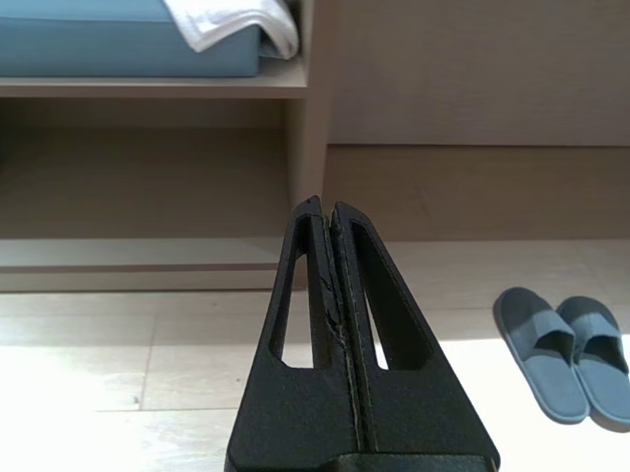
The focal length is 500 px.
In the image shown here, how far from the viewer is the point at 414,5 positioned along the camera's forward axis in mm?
1154

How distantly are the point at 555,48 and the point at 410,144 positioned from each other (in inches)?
16.44

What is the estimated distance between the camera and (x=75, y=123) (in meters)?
1.222

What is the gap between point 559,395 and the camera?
2.773ft

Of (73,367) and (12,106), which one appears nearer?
(73,367)

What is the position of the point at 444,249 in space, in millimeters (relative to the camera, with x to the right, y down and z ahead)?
(283, 28, 1108)

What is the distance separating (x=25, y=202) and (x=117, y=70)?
482 millimetres

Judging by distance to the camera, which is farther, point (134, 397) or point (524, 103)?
point (524, 103)

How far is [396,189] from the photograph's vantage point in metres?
1.252

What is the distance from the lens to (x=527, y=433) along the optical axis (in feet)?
2.642

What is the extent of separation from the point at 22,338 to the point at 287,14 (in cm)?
70.9

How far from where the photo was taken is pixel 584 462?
77.7 cm

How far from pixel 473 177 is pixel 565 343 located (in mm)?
544

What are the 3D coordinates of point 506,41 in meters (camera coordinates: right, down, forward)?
(0.467, -0.476, 1.231)

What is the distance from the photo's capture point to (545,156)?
140.6cm

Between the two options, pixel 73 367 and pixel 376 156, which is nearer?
pixel 73 367

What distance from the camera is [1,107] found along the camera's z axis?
3.835 feet

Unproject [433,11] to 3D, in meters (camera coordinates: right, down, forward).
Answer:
(0.276, -0.523, 1.166)

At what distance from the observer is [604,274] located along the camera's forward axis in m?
1.083

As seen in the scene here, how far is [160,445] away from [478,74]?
111.5 cm

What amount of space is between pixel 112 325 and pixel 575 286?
0.922 meters
